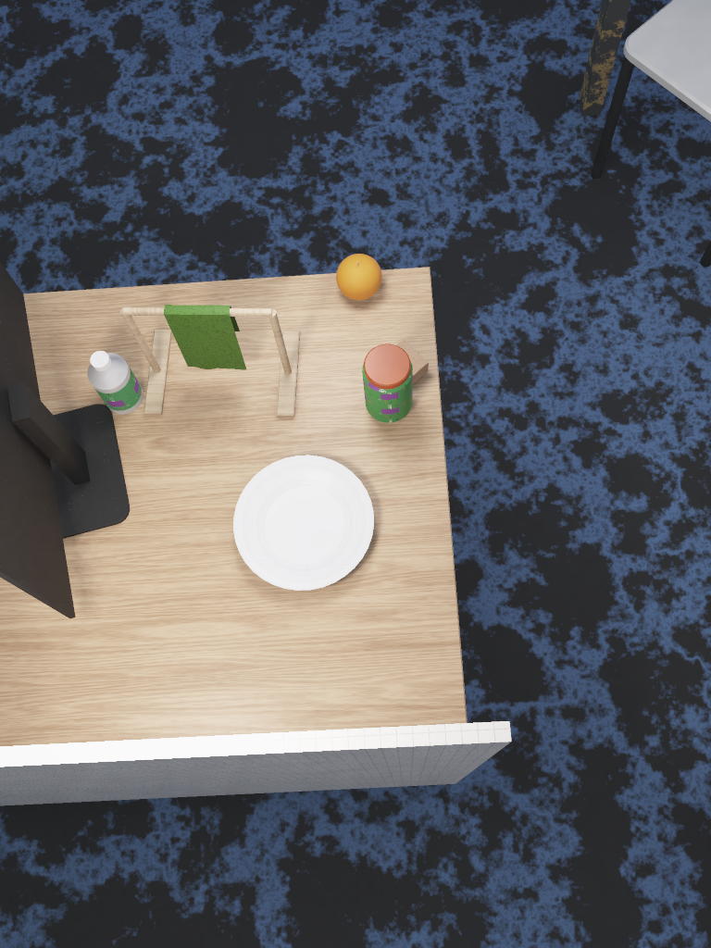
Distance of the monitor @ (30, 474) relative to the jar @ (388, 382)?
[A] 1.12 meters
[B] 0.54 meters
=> [B] 0.54 meters
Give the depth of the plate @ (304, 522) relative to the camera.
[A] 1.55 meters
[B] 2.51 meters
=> [A] 1.55 meters
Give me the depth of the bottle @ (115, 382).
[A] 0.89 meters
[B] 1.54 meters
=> [B] 1.54 meters
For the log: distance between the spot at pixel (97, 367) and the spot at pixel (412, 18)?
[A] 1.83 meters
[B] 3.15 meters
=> [A] 1.83 meters
